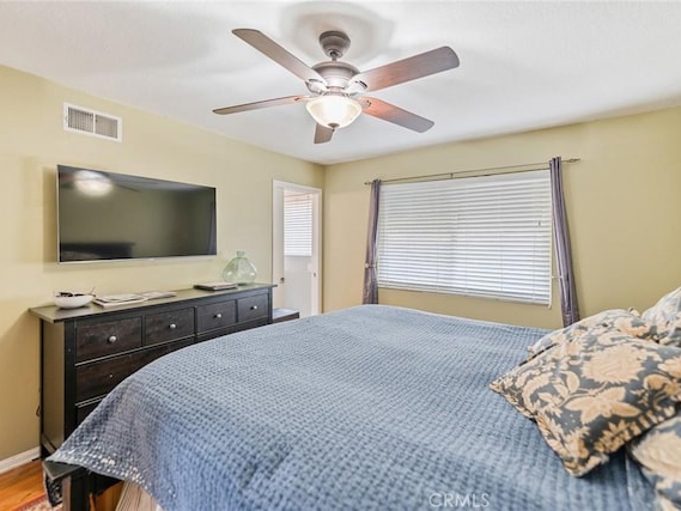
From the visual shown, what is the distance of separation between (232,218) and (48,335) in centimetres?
176

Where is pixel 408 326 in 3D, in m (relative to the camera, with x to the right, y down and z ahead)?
(0.43, 0.44, 2.12)

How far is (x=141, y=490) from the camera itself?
1.35 metres

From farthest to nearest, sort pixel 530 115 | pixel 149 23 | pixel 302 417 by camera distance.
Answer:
pixel 530 115 → pixel 149 23 → pixel 302 417

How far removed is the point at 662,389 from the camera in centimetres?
77

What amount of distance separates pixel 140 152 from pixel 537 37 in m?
2.88

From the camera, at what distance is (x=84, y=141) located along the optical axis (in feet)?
8.30

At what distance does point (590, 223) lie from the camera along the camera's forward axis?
9.41ft

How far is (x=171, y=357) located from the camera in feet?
5.02

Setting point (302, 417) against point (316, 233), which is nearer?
point (302, 417)

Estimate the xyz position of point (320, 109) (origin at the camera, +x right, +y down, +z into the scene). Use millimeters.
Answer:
(-104, -763, 1793)

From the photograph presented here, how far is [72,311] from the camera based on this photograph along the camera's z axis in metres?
2.18

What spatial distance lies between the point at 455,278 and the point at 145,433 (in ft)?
10.1

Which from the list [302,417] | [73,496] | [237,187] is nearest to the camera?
[302,417]

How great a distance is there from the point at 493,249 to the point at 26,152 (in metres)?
3.75

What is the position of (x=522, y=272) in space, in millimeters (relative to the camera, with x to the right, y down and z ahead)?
(1727, 159, 3188)

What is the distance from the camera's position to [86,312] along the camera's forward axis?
7.05ft

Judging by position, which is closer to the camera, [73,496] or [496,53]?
[73,496]

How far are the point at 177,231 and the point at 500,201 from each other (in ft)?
9.89

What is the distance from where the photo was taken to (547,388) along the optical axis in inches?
39.0

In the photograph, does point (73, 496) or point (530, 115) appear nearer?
point (73, 496)

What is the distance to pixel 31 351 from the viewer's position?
231cm

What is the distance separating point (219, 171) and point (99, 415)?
8.31 ft
